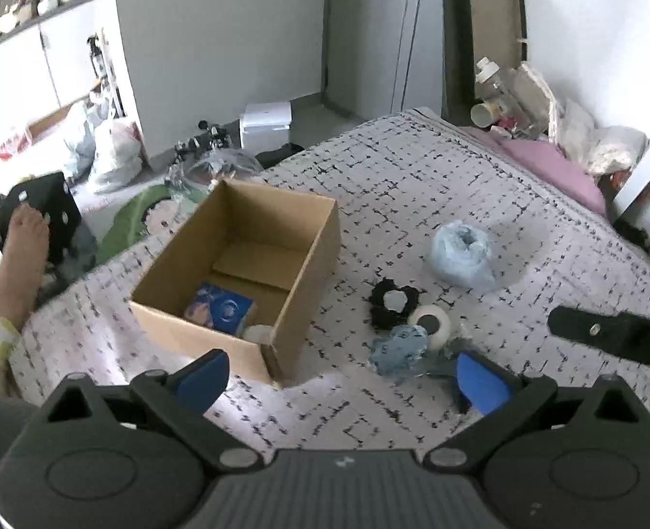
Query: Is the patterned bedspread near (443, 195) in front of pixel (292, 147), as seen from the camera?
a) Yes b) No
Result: a
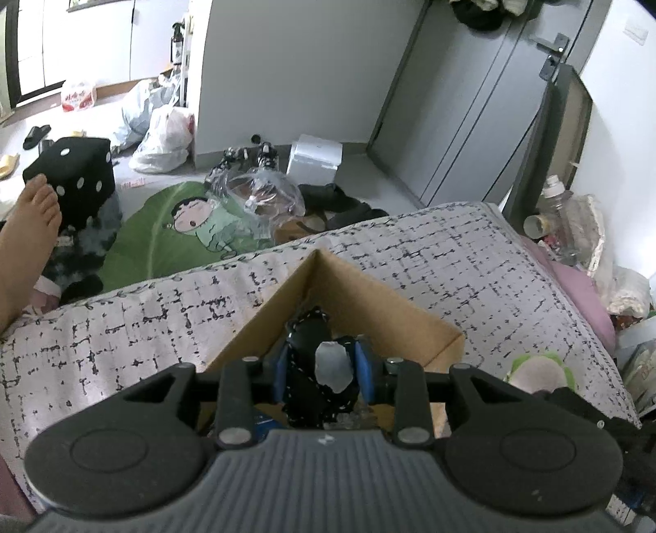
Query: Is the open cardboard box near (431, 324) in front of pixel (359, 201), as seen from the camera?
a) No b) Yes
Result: b
